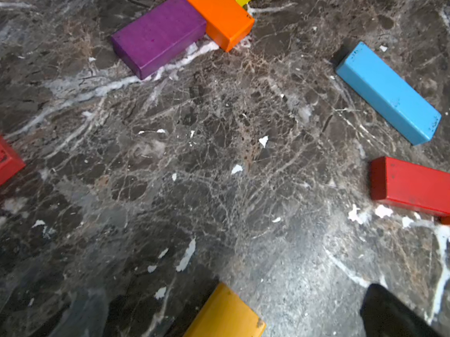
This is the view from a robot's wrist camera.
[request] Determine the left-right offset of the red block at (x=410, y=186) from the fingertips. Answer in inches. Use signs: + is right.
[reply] 5.0
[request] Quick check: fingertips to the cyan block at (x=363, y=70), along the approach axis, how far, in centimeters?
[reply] 14.5
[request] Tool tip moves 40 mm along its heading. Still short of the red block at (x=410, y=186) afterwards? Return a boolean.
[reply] True
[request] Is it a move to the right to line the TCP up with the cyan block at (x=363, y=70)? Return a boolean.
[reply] True
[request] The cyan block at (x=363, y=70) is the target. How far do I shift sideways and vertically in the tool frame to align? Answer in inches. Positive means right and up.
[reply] [4.1, 1.8]
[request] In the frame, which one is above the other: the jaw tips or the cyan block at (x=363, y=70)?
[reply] The cyan block at (x=363, y=70)
